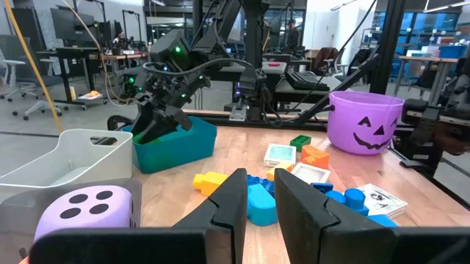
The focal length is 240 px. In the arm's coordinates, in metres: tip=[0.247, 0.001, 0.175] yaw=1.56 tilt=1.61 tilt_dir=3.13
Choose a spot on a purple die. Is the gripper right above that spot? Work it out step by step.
Purple die: at (95, 206)
Where the gripper would land: below the picture
Gap right in the picture ~ -0.153 m
Gap up in the picture ~ 0.110 m
Picture right, in the arm's axes = (cos(yaw), sin(yaw)) = (cos(1.56), sin(1.56)) = (0.011, 1.000)
Picture up, in the arm's axes = (-sin(yaw), cos(yaw)) = (-1.000, 0.011)
Move = gap right * picture right + gap up * picture up = -0.153 * (0.011, 1.000) + 0.110 * (-1.000, 0.011) = (-0.112, -0.152) m
Goal = tip + move = (0.247, 0.001) + (-0.112, -0.152) = (0.135, -0.151) m
Length of the move = sqrt((-0.112)**2 + (-0.152)**2) = 0.189 m
Lined up (within 0.02 m)? 0.189 >= 0.02, so no
